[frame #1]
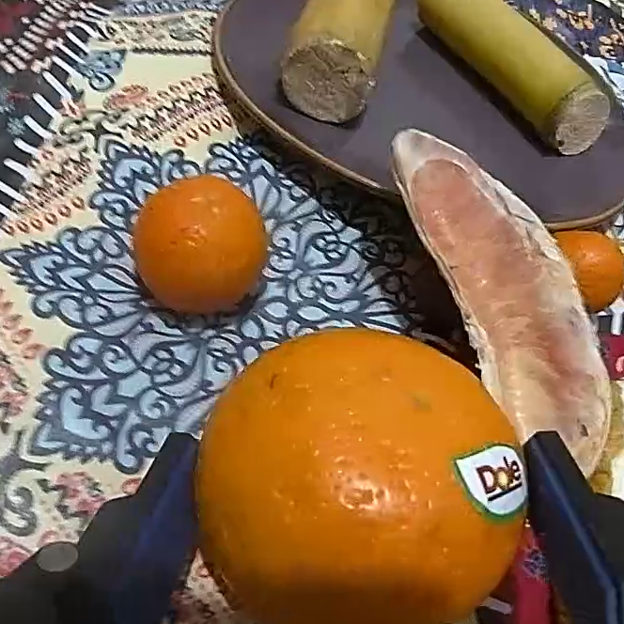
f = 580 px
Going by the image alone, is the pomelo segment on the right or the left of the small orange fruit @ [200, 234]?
right

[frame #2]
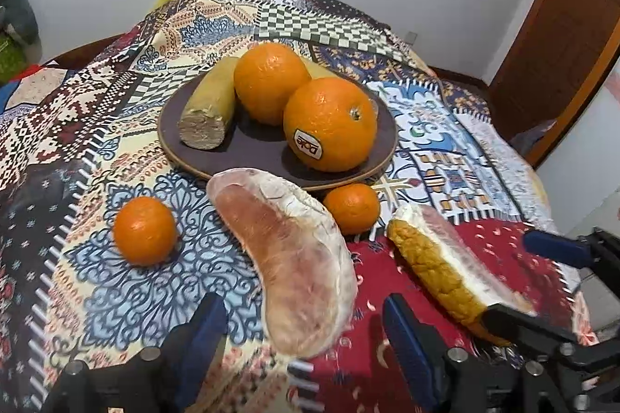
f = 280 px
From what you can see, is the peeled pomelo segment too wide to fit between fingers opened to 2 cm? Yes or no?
yes

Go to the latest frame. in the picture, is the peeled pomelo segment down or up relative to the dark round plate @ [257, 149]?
down

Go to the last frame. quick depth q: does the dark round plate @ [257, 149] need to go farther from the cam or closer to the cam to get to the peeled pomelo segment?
closer

